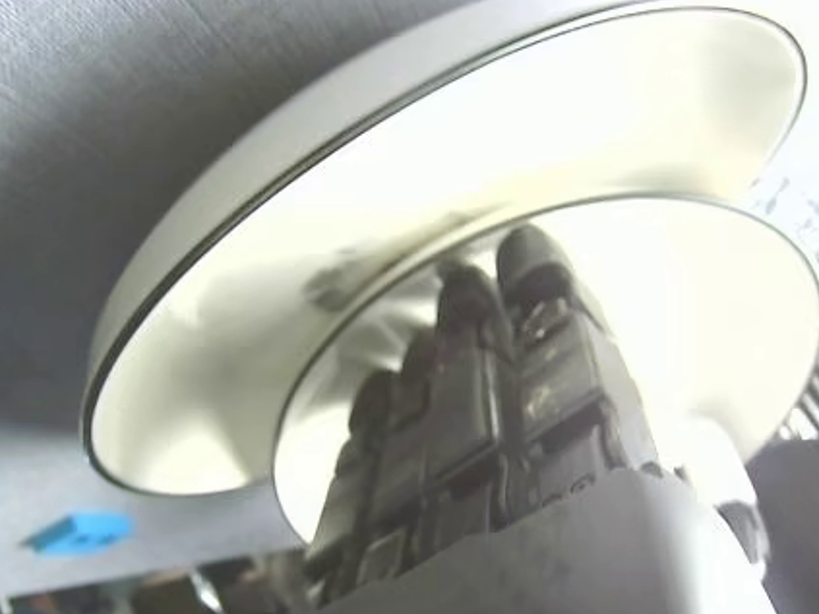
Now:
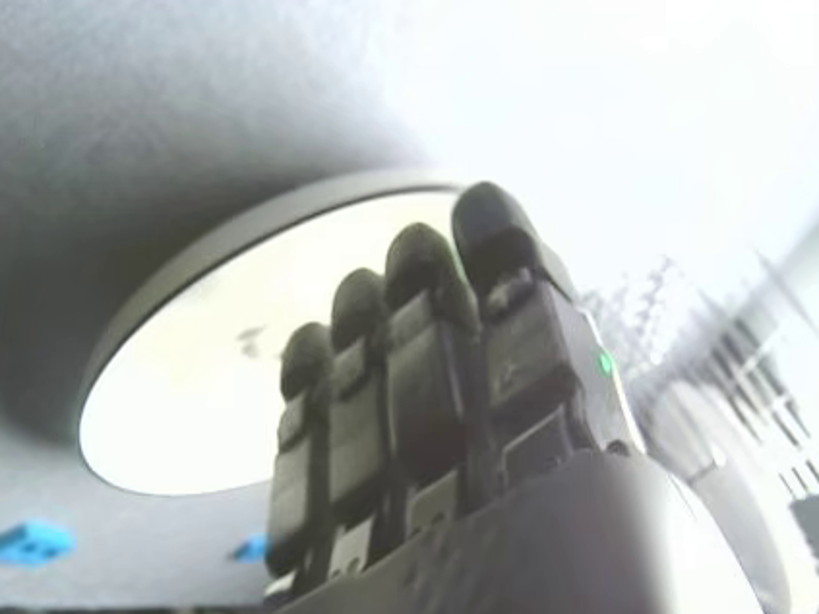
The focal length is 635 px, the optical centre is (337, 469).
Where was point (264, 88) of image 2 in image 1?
out of view
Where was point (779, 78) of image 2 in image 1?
out of view
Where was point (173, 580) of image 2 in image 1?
[249, 534]
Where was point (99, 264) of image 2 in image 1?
[94, 206]
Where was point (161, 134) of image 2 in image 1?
out of view
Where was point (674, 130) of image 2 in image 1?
out of view
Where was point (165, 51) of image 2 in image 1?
out of view
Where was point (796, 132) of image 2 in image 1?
out of view
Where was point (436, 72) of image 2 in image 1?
out of view
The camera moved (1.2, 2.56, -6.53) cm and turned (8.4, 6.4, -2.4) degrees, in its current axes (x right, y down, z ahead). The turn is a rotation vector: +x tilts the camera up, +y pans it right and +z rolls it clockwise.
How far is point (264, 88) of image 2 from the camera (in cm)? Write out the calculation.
Same point in image 1: out of view, so can't triangulate
Depth by eye: about 15.5 cm
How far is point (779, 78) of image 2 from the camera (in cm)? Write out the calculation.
Same point in image 1: out of view, so can't triangulate
Depth by eye: about 25.5 cm
